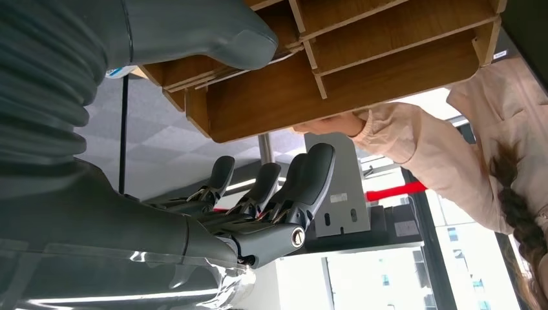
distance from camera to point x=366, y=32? 0.17 m.
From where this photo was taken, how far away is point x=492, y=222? 0.64 m.
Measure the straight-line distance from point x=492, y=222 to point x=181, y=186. 3.92 m.
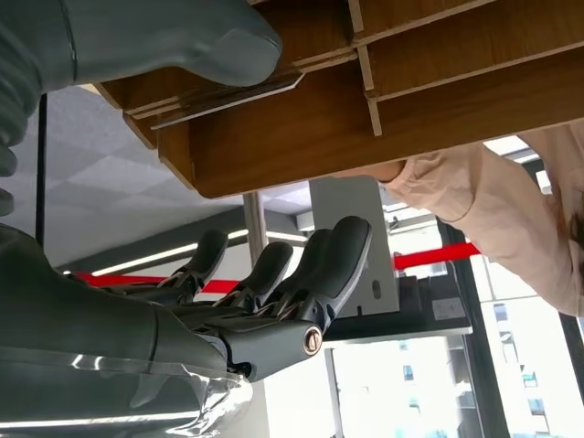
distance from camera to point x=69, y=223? 3.11 m.
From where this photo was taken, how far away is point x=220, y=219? 3.43 m.
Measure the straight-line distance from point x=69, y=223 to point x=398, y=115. 3.47 m.
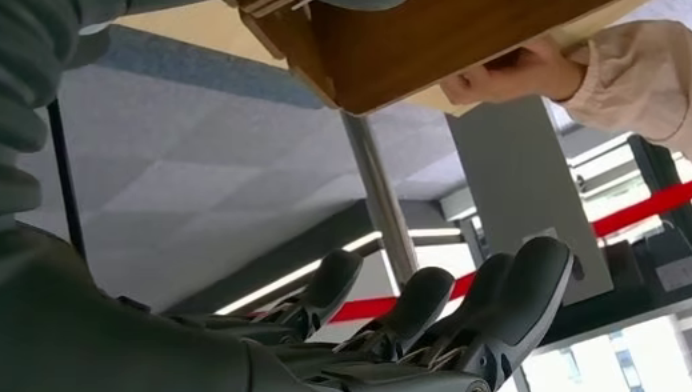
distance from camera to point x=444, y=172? 3.33 m.
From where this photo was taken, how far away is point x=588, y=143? 3.28 m.
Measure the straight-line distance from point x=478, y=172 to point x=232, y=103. 1.10 m.
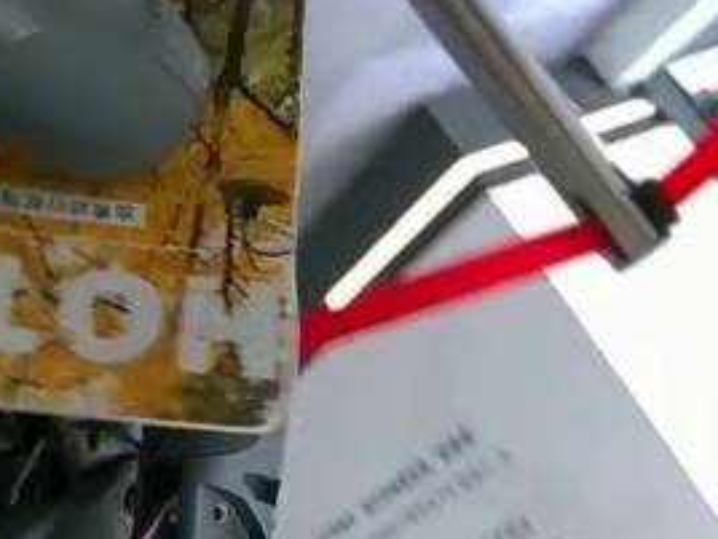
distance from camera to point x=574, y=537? 3.12 m.
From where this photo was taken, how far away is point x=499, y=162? 3.18 m.
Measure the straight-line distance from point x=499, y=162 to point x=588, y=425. 0.72 m.
